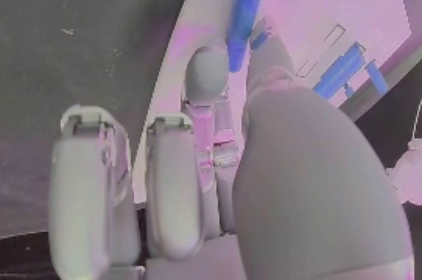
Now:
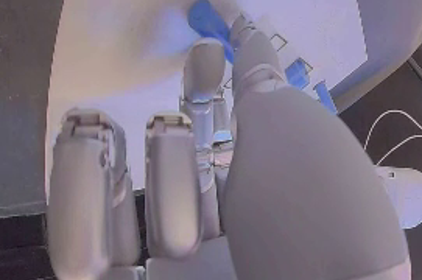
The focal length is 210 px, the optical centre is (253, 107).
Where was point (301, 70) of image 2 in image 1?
[357, 52]
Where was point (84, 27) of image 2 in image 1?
[195, 36]
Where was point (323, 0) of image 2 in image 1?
out of view
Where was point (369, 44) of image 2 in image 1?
[412, 20]
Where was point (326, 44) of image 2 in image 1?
[375, 26]
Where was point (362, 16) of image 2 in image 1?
out of view
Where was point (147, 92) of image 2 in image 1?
[235, 86]
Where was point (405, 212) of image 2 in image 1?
out of view
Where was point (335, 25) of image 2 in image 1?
[382, 8]
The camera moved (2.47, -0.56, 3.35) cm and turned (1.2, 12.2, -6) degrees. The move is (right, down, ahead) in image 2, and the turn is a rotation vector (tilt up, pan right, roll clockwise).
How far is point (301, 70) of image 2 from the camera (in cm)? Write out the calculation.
Match in image 1: (357, 52)
Lens distortion: too large to triangulate
Depth by eye: about 17.6 cm
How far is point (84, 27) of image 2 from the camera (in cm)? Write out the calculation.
Match in image 1: (195, 36)
Lens distortion: too large to triangulate
Depth by eye: about 7.9 cm
